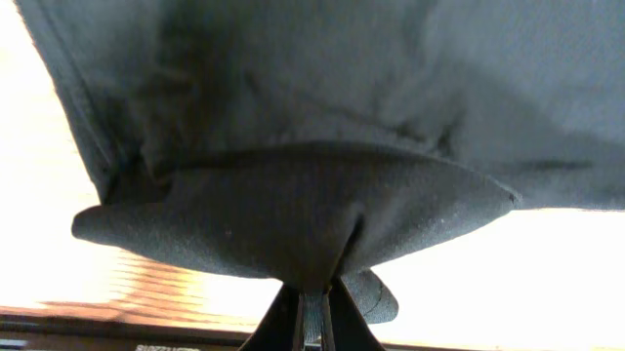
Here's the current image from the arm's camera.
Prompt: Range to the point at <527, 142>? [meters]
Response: 0.187 meters

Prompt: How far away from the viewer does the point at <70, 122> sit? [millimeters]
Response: 167 millimeters

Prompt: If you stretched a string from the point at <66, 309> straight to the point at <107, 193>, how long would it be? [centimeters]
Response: 12.9 centimeters

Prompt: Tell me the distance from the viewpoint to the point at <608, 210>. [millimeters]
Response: 215 millimeters

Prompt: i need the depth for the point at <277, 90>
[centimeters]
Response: 16.4 centimeters

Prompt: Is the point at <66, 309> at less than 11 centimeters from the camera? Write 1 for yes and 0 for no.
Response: 0

